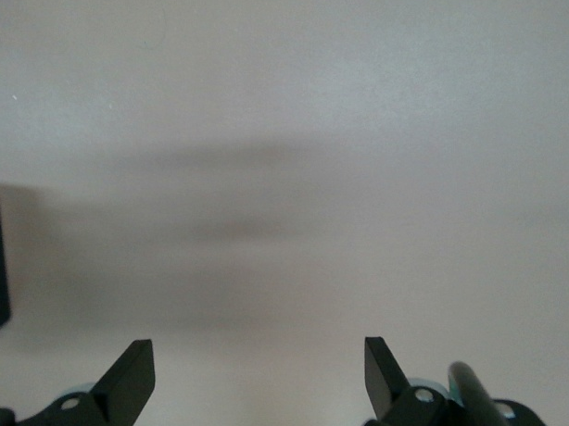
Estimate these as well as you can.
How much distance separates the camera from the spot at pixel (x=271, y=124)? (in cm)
47.5
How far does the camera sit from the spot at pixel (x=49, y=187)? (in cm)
52.6
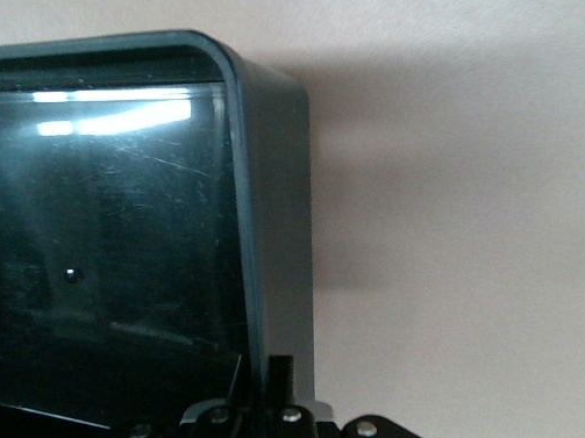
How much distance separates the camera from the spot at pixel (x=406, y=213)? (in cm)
25.2
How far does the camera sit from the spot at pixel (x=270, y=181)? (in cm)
14.5
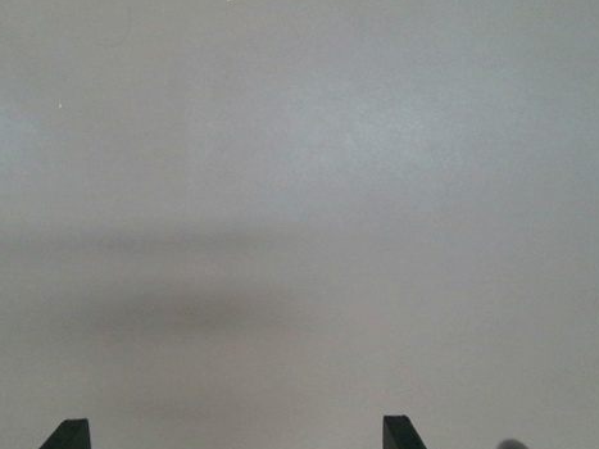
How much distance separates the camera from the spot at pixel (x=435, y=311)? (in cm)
62.9
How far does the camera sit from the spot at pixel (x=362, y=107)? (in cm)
60.3
